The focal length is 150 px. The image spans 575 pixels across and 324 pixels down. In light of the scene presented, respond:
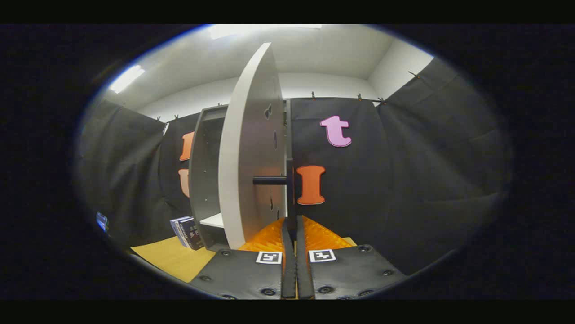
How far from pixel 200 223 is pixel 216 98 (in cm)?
159.0

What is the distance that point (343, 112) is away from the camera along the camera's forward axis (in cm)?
87.9

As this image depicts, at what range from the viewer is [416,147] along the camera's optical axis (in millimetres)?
622

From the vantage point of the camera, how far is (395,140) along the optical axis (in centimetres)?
76.4

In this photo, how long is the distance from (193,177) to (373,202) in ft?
3.192

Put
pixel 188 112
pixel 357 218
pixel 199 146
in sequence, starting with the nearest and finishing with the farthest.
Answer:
pixel 199 146 → pixel 357 218 → pixel 188 112

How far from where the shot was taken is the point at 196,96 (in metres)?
1.402

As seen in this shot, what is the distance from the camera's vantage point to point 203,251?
55.7 cm

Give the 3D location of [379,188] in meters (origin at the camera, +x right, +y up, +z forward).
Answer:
(0.559, -0.151, 0.803)

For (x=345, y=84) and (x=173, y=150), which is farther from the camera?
(x=345, y=84)

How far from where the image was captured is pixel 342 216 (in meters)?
0.818

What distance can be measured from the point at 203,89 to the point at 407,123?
7.233ft

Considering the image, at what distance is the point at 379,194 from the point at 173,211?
5.099 feet

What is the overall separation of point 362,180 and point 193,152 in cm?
89.8

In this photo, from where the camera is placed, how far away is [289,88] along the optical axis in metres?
1.455

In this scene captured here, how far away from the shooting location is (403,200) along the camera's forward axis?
27.32 inches

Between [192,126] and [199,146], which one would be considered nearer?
[199,146]

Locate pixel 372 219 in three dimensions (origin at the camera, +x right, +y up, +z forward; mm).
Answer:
(525, -379, 788)

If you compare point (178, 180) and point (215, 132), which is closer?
point (215, 132)

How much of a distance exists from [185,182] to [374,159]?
133.4cm

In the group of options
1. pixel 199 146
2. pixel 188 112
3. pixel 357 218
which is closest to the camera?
pixel 199 146

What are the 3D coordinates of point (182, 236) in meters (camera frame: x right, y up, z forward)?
(-0.552, -0.404, 0.517)

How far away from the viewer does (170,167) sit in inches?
36.30
